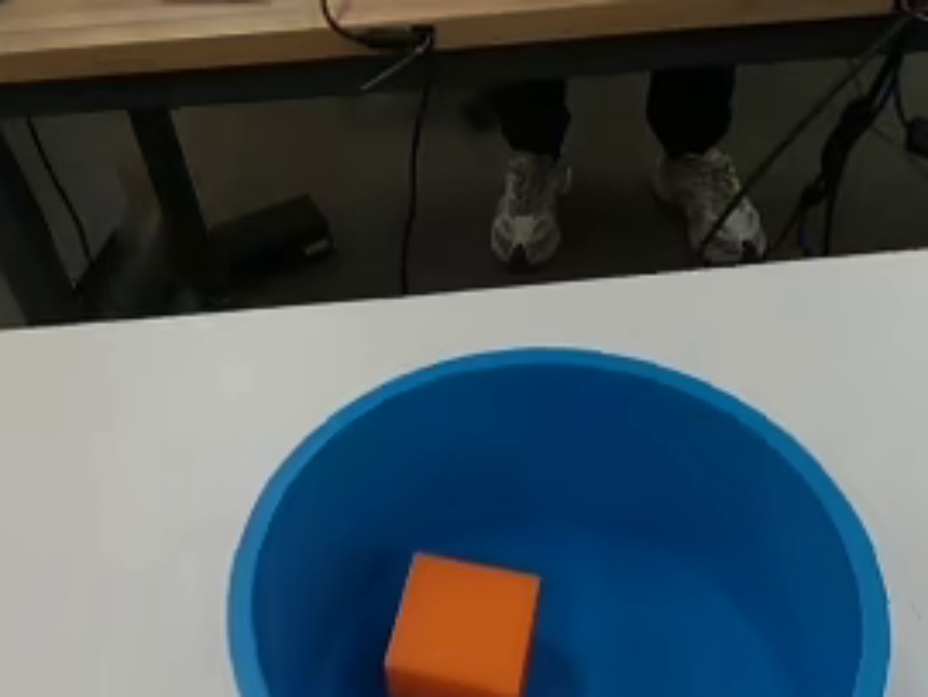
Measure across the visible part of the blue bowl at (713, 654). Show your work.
Real span ≈ 16.3 cm
Opposite edges: (232, 587), (881, 587)
Span in the image = 881 − 232 = 649 px
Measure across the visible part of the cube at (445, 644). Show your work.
Real span ≈ 4.3 cm
Opposite edges: (393, 634), (528, 660)
Span in the image = √((528 − 393)² + (660 − 634)²) = 137 px
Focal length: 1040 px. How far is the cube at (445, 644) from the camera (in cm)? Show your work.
Distance from the camera = focal length × real span / span in the image = 1040 × 4.3 / 137 = 32.6 cm
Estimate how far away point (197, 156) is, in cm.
225.5
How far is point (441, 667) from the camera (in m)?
0.324
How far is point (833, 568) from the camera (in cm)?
27.3
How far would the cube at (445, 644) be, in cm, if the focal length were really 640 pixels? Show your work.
Distance from the camera = focal length × real span / span in the image = 640 × 4.3 / 137 = 20.1 cm
